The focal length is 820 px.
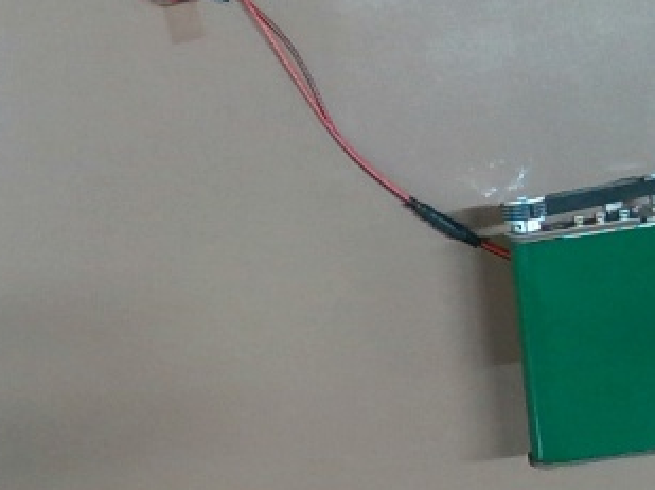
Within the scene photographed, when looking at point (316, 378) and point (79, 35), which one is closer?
point (79, 35)

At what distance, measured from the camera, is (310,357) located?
60.4cm

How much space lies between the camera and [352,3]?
57.3cm

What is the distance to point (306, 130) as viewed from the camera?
0.582 metres

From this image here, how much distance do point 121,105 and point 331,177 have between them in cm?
15.6

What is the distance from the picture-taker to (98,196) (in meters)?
0.576

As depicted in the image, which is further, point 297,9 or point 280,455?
point 280,455

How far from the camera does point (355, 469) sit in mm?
619

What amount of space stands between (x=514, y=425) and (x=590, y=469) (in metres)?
0.069

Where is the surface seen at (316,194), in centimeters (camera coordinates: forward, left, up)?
(58.9, 0.9, 3.6)

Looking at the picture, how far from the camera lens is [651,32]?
59.1 centimetres

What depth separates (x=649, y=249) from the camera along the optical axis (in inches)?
21.23

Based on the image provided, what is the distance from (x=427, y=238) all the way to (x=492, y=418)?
5.71 inches

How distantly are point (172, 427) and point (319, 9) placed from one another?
319mm

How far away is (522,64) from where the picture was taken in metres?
0.587

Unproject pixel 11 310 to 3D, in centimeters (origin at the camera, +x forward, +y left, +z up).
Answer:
(58.3, 23.2, -4.8)

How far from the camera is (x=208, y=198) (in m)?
0.583

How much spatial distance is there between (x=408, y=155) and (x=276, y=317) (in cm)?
14.9

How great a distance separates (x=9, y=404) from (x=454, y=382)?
331 millimetres

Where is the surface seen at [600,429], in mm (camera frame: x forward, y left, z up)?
(553, -177, -121)

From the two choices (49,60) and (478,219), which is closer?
(49,60)
